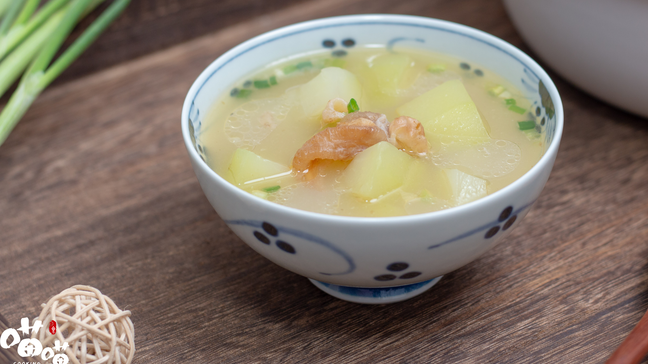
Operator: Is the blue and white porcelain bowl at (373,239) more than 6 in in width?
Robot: No
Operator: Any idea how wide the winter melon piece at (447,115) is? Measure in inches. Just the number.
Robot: 1.1
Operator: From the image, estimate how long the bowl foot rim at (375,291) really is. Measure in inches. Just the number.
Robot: 1.5
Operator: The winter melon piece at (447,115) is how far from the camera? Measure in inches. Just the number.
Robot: 13.1
